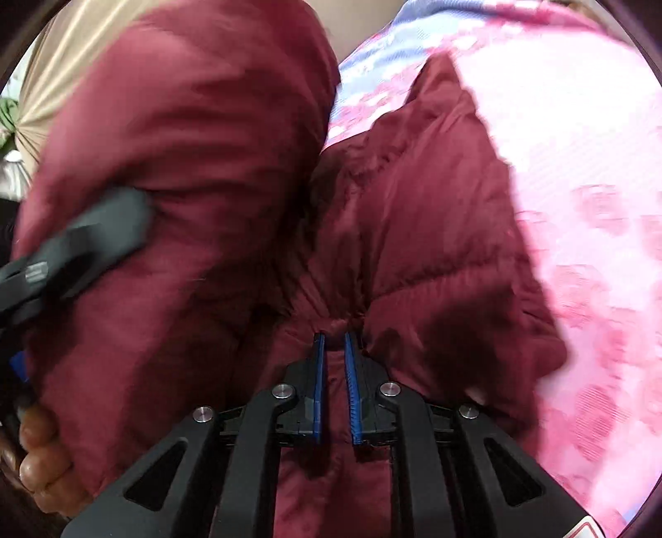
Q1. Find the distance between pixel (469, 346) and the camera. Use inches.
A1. The depth is 2.8 in.

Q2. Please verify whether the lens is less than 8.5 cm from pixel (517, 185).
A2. Nope

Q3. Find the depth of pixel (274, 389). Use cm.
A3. 7.5 cm from the camera.

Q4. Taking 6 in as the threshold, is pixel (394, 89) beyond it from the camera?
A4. Yep

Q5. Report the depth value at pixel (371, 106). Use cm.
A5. 34.2 cm.

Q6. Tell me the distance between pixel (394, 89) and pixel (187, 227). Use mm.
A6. Around 400 mm.

